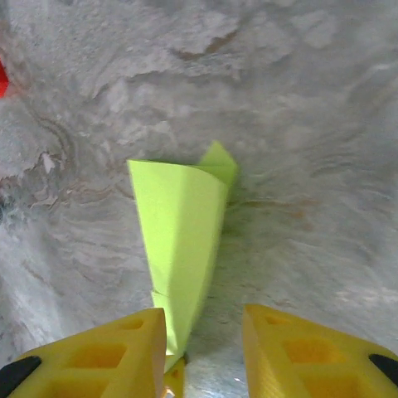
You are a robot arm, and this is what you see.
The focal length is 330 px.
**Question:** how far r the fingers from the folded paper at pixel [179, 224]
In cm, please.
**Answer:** 9.5

